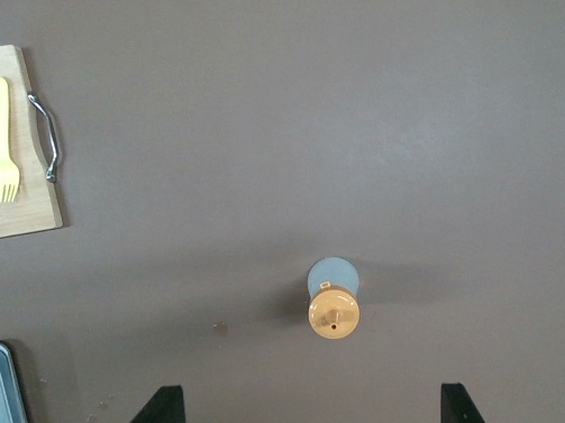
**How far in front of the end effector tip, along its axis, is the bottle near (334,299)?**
about 11.1 inches

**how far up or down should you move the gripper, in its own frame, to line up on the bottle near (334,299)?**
down: 1.7 inches

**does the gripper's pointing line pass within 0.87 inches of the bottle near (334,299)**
no

